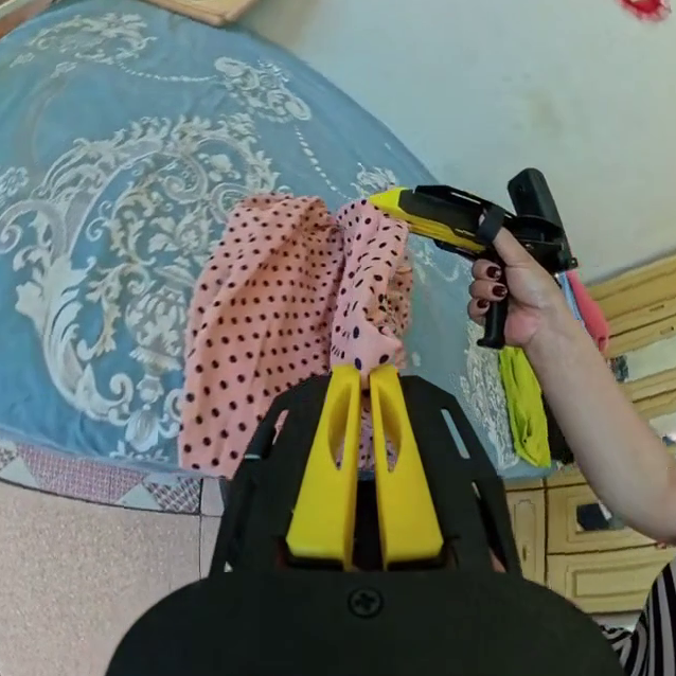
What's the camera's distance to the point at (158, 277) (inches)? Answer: roughly 10.0 in
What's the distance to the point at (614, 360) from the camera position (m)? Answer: roughly 1.175 m
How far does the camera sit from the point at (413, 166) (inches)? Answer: roughly 34.4 in
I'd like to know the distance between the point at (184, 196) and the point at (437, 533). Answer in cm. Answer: roughly 38.4 cm
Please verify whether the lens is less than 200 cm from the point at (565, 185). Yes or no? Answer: yes
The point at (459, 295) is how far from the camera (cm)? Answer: roughly 74.9 cm
